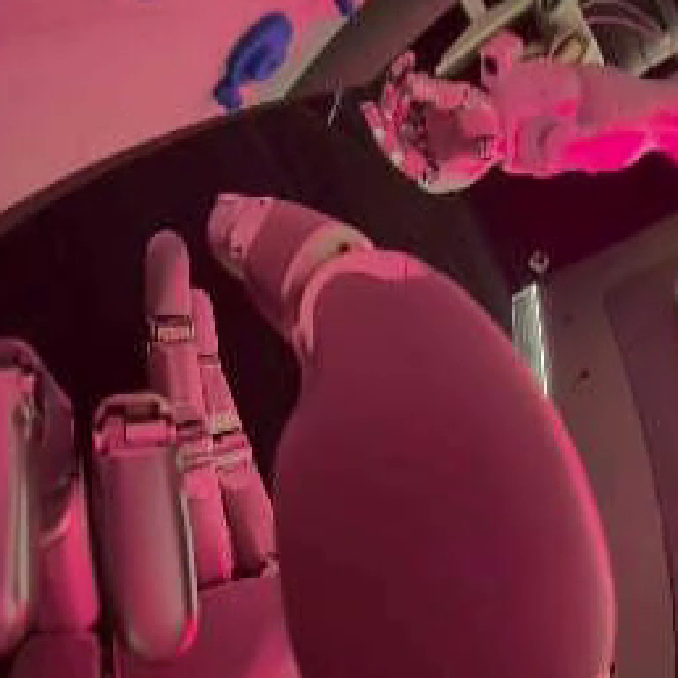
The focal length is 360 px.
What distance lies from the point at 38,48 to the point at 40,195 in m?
0.110

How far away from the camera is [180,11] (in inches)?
6.18

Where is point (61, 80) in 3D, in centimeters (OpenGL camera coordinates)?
(-13.2, 10.6, -12.4)

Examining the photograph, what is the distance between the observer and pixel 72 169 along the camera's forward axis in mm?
189

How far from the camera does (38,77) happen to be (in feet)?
0.357

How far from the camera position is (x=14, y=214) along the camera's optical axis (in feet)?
0.540

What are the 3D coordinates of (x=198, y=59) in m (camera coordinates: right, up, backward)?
(-0.095, 0.162, -0.212)

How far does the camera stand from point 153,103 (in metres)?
0.214

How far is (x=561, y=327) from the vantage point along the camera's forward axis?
8.103 feet

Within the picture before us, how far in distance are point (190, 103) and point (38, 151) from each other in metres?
0.141

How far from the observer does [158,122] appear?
0.240m

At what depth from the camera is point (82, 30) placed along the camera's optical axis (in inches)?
4.42

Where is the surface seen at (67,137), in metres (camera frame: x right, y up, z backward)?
(-0.159, 0.100, -0.161)

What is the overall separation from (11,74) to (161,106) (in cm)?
14.1

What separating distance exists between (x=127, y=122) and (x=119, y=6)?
97 mm

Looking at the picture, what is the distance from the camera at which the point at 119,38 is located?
137mm
